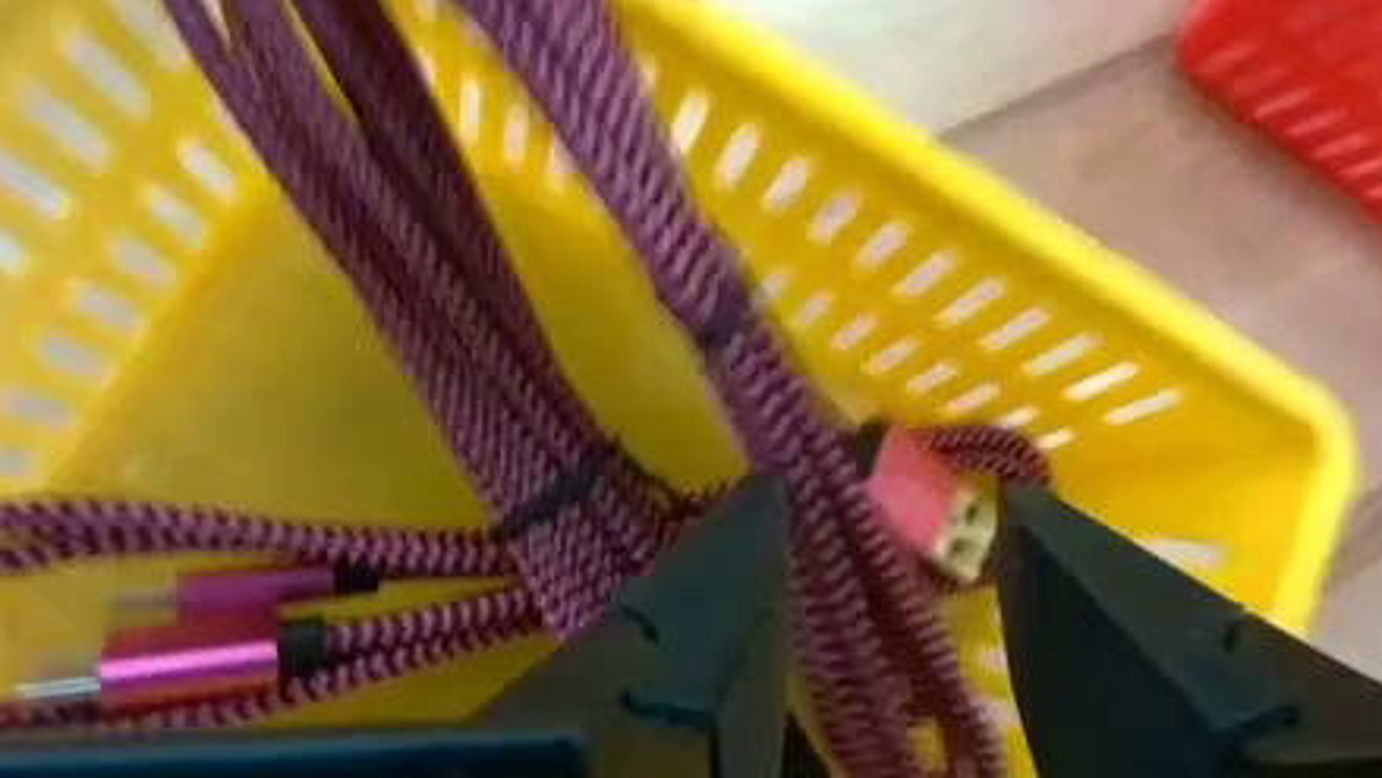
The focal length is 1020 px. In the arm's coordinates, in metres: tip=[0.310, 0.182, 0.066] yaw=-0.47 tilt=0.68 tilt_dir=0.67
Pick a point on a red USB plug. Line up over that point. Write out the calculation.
Red USB plug: pixel (927, 502)
Where the gripper would land: (849, 536)
Offset right in the image ≈ 0.012 m
Offset up in the image ≈ 0.005 m
Image right, in the arm's axes = (cos(yaw), sin(yaw)) = (cos(-0.47), sin(-0.47)) = (0.892, -0.453)
Image up, in the arm's axes = (-sin(yaw), cos(yaw)) = (0.453, 0.892)
Move = offset right × image right + offset up × image up = 0.012 × (0.892, -0.453) + 0.005 × (0.453, 0.892) = (0.013, -0.001) m
Goal = tip + move = (0.310, 0.182) + (0.013, -0.001) = (0.323, 0.181) m
Distance to move = √(0.013² + (-0.001)²) = 0.013 m
Lined up to begin with (within 0.02 m)? 0.013 < 0.02, so yes
